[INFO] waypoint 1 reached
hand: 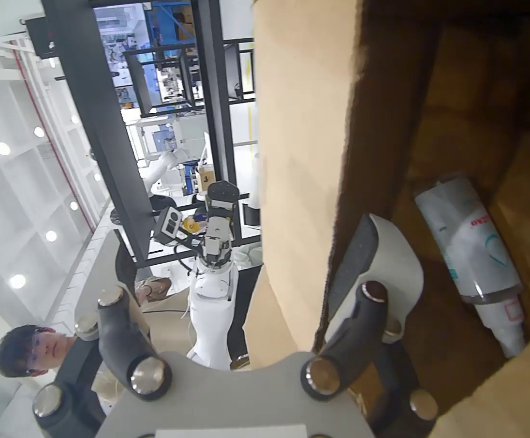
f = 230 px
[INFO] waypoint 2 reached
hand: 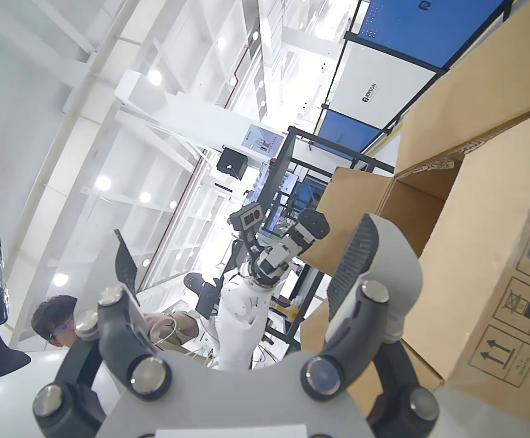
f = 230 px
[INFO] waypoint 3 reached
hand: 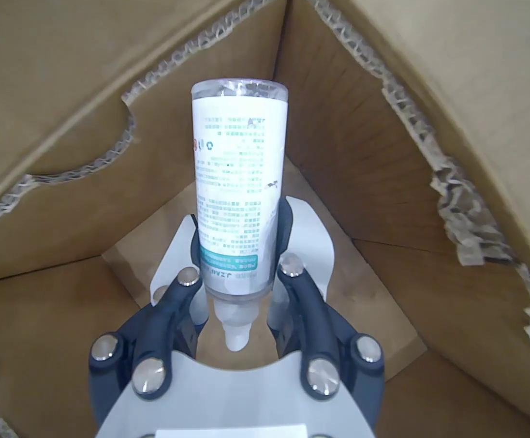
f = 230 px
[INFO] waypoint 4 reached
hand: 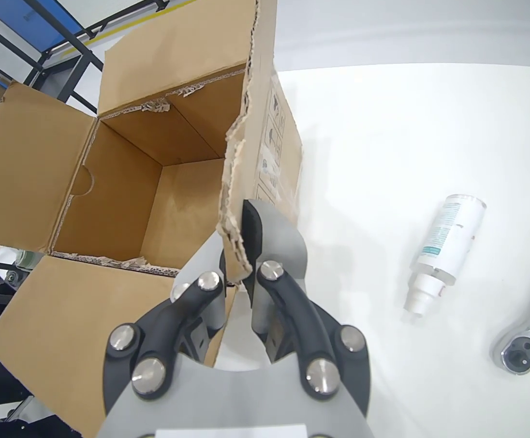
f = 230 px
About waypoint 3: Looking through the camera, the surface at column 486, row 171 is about 80 mm away.
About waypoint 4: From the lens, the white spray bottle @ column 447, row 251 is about 245 mm away.
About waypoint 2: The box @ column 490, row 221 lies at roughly 195 mm from the camera.
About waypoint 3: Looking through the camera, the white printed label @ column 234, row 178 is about 88 mm away.
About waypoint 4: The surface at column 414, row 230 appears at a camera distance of 296 mm.
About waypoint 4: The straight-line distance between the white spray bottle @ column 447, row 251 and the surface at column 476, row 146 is 158 mm.
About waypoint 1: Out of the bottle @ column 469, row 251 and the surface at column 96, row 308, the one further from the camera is the bottle @ column 469, row 251.
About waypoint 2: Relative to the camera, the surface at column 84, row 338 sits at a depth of 70 mm.
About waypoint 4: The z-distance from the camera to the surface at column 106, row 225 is 357 mm.
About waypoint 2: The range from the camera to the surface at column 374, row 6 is 1990 mm.
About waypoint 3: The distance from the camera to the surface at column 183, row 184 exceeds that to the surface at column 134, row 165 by 86 mm.
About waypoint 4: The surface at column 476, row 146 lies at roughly 295 mm from the camera.
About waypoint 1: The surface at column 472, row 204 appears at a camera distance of 170 mm.
